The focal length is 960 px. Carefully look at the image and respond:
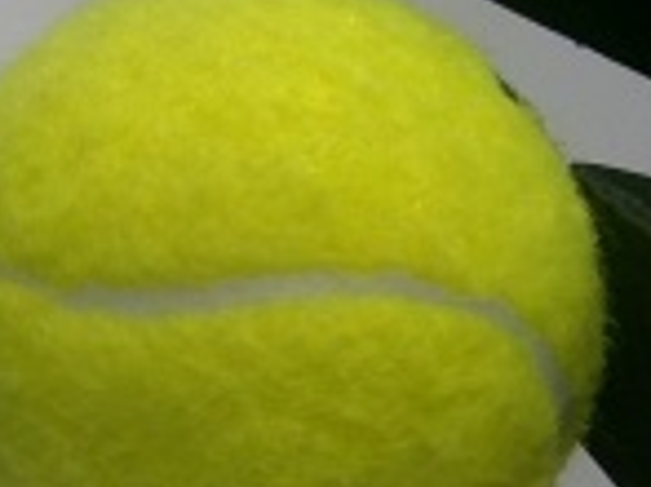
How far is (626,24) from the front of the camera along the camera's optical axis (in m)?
0.97

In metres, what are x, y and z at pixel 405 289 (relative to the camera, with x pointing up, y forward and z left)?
(-0.004, 0.078, -0.006)

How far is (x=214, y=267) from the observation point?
0.249ft

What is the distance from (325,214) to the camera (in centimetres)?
7.7

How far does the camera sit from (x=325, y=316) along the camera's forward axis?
76mm

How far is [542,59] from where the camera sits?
1.423 ft

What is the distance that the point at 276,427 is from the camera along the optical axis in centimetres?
7.6

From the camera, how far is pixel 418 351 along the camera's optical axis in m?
0.08

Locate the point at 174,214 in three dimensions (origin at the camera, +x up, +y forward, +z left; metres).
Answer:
(0.002, 0.076, 0.012)

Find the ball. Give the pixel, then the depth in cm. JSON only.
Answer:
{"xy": [245, 316], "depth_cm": 7.5}

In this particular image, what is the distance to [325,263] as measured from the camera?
0.252 ft
